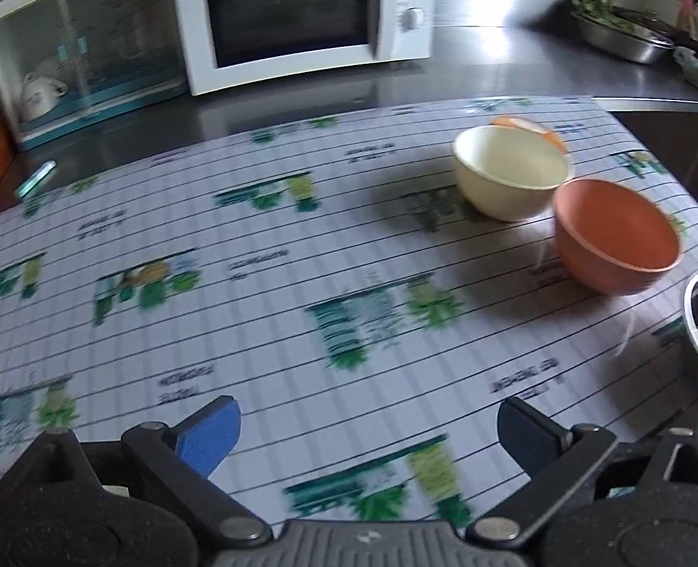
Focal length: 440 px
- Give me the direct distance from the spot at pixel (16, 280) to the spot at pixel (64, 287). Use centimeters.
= 7.9
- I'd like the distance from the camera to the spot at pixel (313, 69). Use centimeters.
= 68.8
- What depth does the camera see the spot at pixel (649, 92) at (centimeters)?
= 73.8
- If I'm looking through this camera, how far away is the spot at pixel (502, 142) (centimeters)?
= 40.7
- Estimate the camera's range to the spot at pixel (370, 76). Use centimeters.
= 69.0
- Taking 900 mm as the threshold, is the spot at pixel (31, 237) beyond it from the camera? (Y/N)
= N
